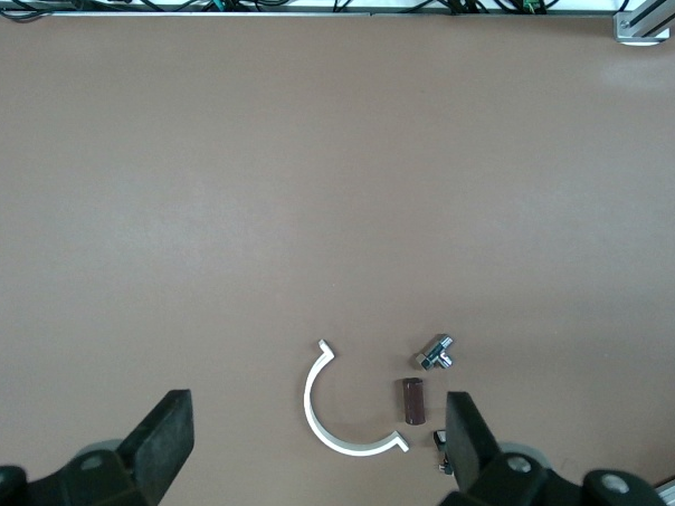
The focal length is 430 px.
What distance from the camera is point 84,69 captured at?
2.124ft

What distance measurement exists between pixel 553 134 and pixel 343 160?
32.4 cm

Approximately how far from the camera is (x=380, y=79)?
25.61 inches

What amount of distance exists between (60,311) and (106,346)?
8.5cm

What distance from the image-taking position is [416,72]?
0.651 metres

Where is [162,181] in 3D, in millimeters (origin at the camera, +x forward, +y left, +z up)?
(645, 259, 106)

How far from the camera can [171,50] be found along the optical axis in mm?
649

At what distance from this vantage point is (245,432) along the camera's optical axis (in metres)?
0.639

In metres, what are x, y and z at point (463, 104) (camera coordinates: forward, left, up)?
(0.651, -0.191, 0.225)

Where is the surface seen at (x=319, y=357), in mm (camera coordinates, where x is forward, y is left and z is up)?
(642, 27, -155)

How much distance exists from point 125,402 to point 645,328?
2.590ft

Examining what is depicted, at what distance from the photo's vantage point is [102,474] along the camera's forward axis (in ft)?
0.331

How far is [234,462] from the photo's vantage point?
639 millimetres

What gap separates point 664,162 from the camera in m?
0.652

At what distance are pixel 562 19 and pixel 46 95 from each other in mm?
790

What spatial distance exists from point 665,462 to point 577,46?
652mm

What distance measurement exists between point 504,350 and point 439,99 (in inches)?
15.37

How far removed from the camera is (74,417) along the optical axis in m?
0.638
